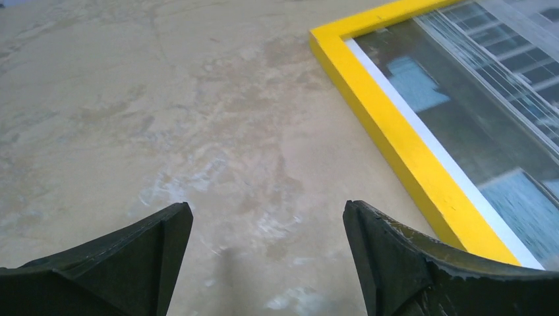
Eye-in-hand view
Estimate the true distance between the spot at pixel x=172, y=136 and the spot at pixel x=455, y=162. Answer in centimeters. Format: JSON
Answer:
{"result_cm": 21.4}
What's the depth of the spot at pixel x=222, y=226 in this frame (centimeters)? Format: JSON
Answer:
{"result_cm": 19.0}
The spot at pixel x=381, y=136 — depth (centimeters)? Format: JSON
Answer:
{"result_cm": 19.6}
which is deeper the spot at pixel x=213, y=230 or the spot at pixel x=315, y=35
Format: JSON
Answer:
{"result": "spot at pixel x=315, y=35"}
